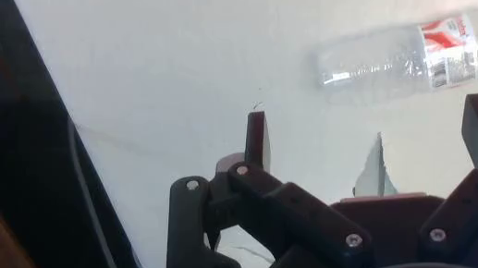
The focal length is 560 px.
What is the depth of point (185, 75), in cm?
63.9
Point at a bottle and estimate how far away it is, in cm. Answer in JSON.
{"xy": [453, 51], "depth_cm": 54.4}
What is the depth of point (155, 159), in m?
0.74
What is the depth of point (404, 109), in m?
0.67
